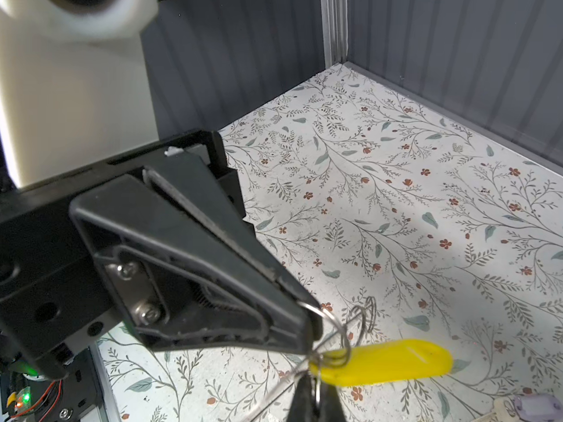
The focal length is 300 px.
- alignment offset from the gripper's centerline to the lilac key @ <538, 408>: Right by 234mm / down by 215mm
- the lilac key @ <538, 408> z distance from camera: 315mm
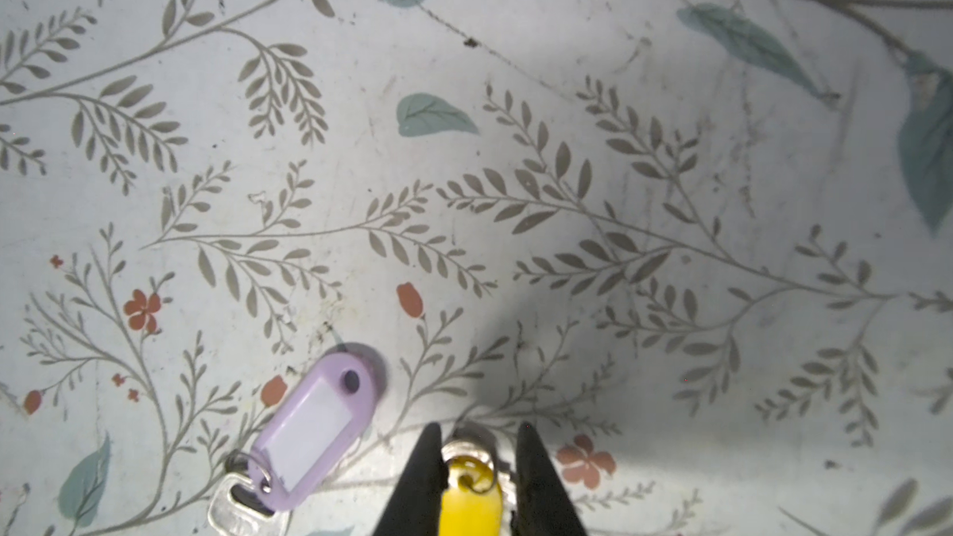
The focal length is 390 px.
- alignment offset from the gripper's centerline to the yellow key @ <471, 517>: Left by 4mm / down by 25mm
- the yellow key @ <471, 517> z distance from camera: 105mm
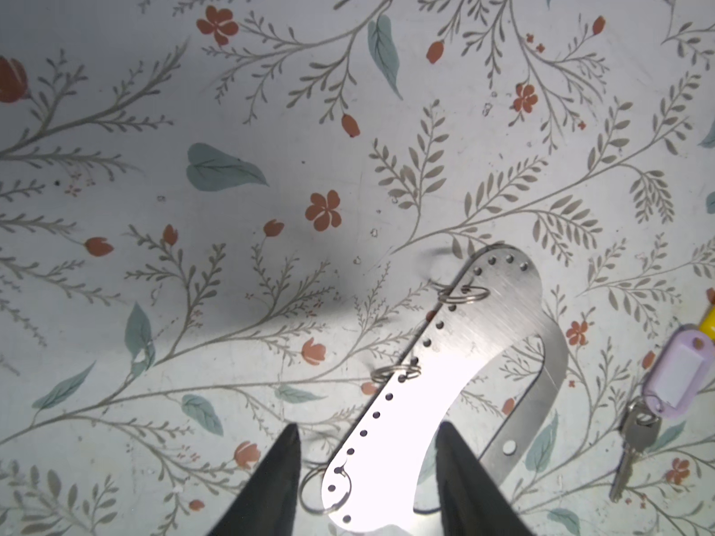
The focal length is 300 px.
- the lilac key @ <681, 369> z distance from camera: 163mm
